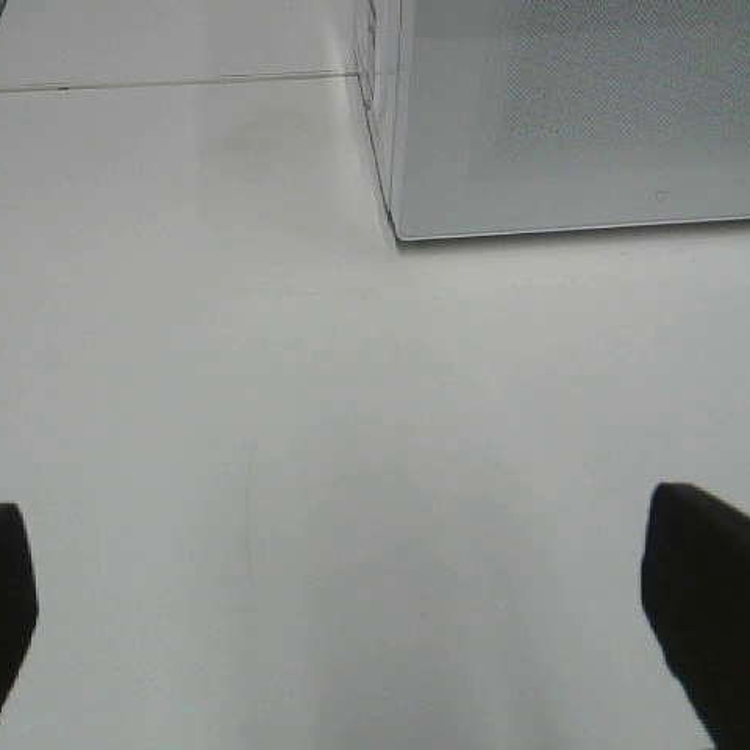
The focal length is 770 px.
> Quick sanity check: is the microwave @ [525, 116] closer than 92 cm to the end effector tips?
a) No
b) Yes
b)
